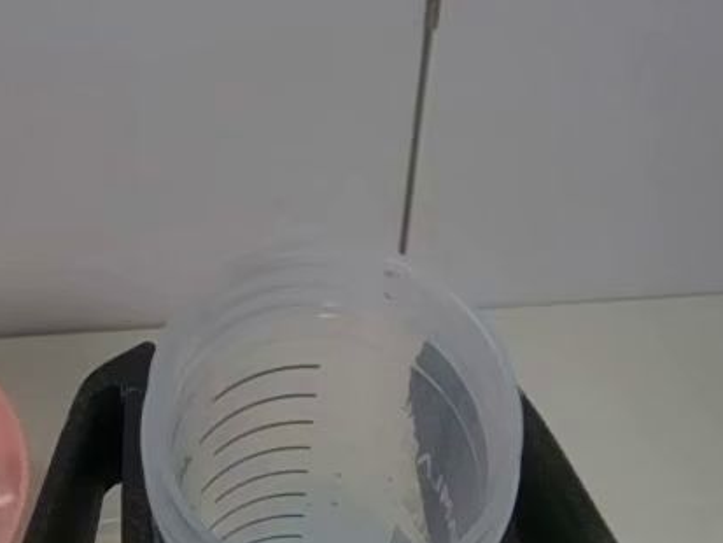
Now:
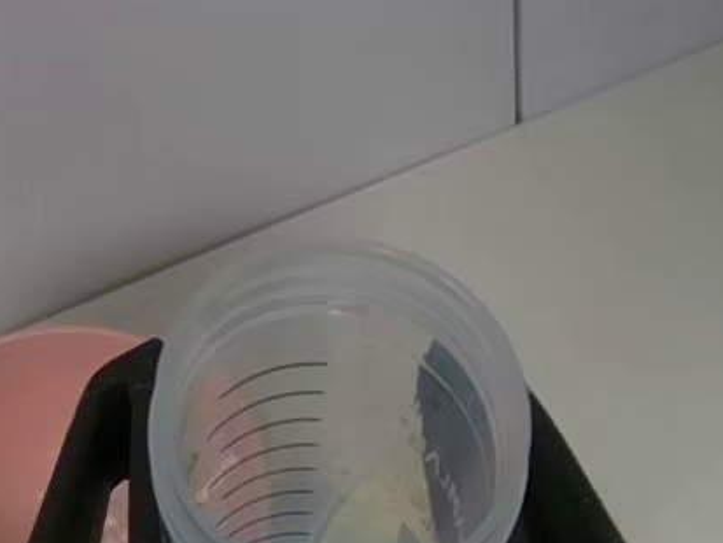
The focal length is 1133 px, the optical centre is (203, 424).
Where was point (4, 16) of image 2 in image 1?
out of view
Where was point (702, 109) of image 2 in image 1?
[546, 352]
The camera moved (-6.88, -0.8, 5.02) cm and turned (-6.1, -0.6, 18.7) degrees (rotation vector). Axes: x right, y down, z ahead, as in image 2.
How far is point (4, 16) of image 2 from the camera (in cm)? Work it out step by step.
Match in image 1: out of view, so can't triangulate
Depth ~ 35.5 cm
